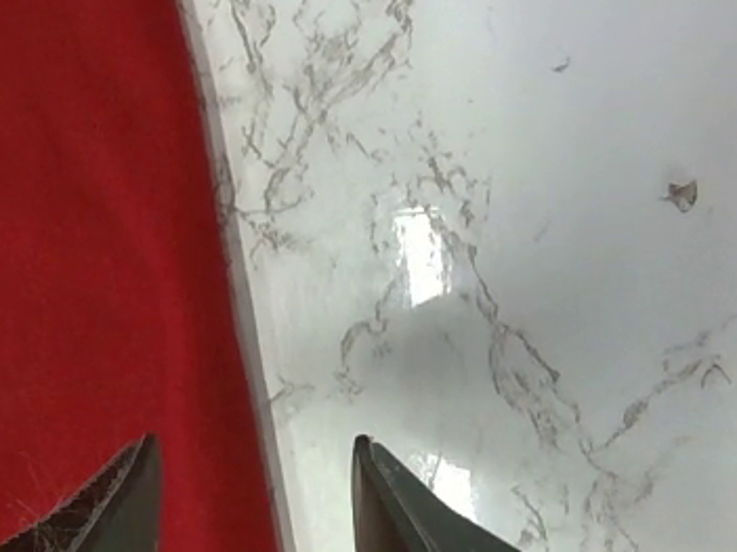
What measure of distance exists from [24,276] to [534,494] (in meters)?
0.124

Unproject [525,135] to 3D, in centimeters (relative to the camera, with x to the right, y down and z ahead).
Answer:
(2.6, -2.3, 14.3)

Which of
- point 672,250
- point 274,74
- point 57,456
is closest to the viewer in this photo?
point 672,250

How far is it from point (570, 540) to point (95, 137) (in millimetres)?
124

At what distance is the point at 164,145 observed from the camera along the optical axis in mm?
167

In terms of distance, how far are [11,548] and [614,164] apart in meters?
0.106

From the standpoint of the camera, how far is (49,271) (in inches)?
7.26

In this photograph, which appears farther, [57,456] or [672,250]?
[57,456]

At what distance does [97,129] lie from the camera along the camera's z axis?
171 mm

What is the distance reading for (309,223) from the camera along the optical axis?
0.162m

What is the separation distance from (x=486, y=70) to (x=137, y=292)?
86 mm

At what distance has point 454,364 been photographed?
15.5 cm

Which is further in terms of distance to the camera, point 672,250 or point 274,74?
point 274,74

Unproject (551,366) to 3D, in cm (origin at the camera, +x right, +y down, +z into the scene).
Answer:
(3.2, 1.6, 14.8)

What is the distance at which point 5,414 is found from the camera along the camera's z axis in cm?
20.1

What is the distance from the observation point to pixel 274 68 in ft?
0.524

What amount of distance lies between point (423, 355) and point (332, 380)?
20 millimetres

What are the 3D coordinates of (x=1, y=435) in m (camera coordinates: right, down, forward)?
(-0.096, 0.042, 0.203)

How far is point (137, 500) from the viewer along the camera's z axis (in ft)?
0.376

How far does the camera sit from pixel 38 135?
0.584 feet

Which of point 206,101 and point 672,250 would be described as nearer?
point 672,250

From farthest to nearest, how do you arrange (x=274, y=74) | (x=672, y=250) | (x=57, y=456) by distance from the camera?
(x=57, y=456)
(x=274, y=74)
(x=672, y=250)
